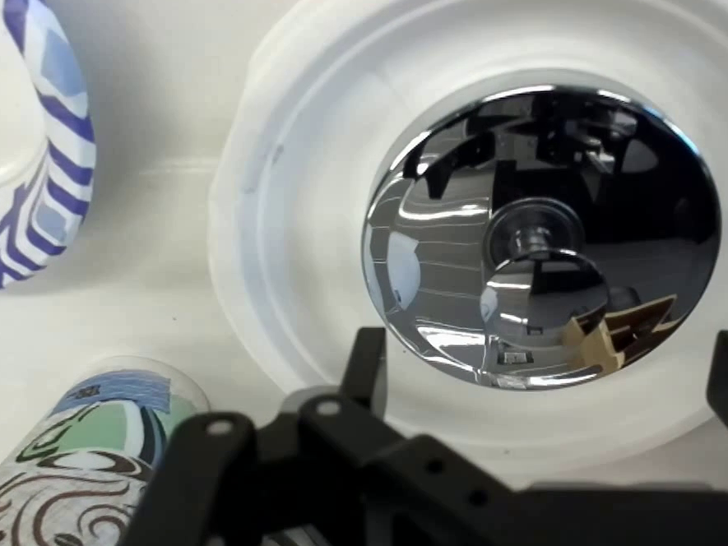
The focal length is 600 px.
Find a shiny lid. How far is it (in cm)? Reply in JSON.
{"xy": [429, 295], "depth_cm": 20.9}
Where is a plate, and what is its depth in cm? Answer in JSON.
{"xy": [289, 196], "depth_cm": 21.2}
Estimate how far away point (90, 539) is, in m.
0.198
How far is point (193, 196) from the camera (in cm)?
22.4
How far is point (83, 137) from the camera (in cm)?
16.9
